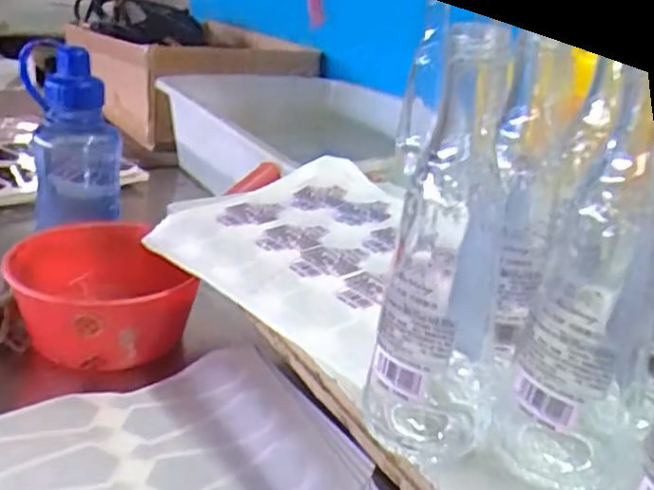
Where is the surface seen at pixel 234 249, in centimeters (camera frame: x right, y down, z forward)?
(-8.3, 0.4, 57.5)

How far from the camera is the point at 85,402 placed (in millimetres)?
527

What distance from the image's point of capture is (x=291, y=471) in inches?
18.46

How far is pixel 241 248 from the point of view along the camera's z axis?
1.888 ft

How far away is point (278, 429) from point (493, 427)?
208 millimetres

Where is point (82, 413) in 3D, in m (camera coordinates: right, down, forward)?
(-0.197, 0.136, 0.516)

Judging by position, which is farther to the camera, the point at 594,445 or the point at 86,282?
the point at 86,282

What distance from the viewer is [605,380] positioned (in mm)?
294

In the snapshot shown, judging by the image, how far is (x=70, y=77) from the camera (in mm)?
653

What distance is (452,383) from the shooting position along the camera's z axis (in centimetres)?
35.0

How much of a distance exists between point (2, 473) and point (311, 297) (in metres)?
0.248

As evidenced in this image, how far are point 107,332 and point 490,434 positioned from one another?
0.338 meters

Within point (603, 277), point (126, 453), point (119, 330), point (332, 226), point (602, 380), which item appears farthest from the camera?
point (332, 226)

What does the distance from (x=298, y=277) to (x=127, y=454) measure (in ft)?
0.608

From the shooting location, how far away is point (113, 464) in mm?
466

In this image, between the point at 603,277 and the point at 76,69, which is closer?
the point at 603,277

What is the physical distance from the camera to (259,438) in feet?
1.633

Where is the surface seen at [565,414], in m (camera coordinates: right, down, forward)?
(0.113, 0.080, 0.303)

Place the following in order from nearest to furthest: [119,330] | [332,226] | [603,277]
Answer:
[603,277] < [119,330] < [332,226]

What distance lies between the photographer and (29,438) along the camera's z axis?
0.483 m

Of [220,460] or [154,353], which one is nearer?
[220,460]

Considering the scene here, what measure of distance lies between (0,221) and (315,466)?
0.602 metres

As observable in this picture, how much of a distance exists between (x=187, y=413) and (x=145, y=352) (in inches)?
2.98
